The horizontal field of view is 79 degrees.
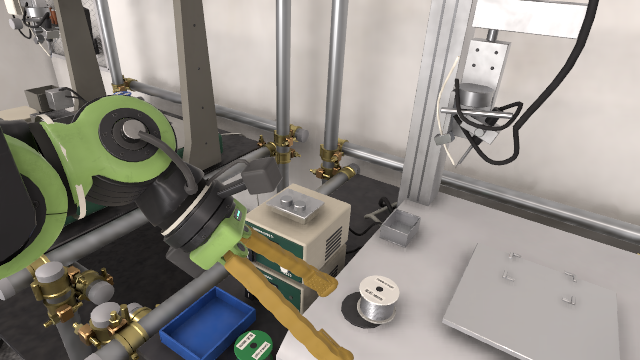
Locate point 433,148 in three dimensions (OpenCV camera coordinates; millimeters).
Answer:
(262, -73, 900)

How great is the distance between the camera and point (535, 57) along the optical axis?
1.065 m

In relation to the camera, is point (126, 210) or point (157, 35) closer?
point (126, 210)

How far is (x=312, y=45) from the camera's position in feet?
4.676

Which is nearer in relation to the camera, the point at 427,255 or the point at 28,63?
the point at 427,255

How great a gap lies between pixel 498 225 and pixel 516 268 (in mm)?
192

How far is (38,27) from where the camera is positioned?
1.157m

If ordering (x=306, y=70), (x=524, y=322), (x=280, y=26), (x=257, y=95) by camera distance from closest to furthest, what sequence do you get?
(x=524, y=322) → (x=280, y=26) → (x=306, y=70) → (x=257, y=95)

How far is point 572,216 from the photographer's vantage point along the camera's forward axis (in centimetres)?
105.4

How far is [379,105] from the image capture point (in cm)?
137.3

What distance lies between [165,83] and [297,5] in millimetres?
912

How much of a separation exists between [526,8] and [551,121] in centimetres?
63.9

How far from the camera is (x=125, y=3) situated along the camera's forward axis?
1.895 metres

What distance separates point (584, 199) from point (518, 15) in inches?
30.93

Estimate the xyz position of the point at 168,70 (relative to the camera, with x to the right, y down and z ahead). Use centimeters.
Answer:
(-74.3, -53.7, 191.4)

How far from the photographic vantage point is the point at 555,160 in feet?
3.730

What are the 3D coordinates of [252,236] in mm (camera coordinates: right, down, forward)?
(-67, 56, 386)

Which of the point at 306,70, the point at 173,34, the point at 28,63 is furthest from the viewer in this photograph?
the point at 28,63

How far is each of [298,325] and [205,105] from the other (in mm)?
1007

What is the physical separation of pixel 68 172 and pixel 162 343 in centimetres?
56.4

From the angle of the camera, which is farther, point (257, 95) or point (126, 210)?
point (257, 95)

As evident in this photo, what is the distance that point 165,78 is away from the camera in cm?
195.0

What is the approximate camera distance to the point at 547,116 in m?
1.104
